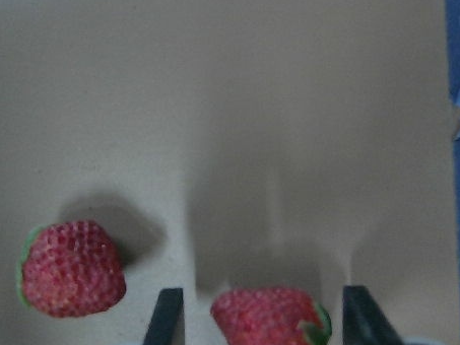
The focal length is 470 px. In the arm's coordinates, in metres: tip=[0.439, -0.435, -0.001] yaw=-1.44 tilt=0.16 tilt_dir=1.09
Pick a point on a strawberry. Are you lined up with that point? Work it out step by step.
Strawberry: at (70, 276)
Where the gripper would land: (262, 313)
Offset right in the image ≈ -0.058 m
Offset up in the image ≈ 0.018 m
Image right, in the arm's axes = (cos(yaw), sin(yaw)) = (cos(-1.44), sin(-1.44)) = (0.130, -0.991)
Image up, in the arm's axes = (-sin(yaw), cos(yaw)) = (0.991, 0.130)
Move = offset right × image right + offset up × image up = -0.058 × (0.130, -0.991) + 0.018 × (0.991, 0.130) = (0.010, 0.060) m
New position = tip + move = (0.439, -0.435) + (0.010, 0.060) = (0.449, -0.375) m
Distance to move = √(0.010² + 0.060²) = 0.061 m
Lined up (within 0.02 m)? 0.061 ≥ 0.02, so no
